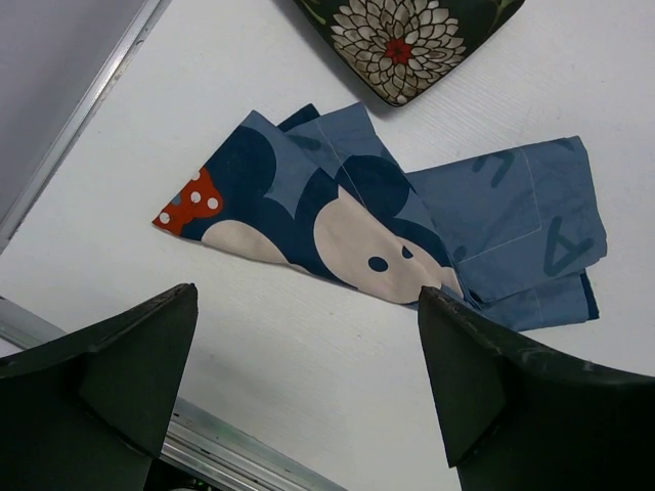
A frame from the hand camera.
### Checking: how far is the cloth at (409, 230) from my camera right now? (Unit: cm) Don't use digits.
Thirty-seven centimetres.

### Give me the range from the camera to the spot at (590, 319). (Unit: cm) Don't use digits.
Forty-one centimetres.

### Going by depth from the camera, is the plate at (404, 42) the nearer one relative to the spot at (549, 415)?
No.

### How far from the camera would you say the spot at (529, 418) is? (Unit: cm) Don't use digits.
Seven centimetres.

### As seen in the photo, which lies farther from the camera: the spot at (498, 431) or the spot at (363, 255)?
The spot at (363, 255).

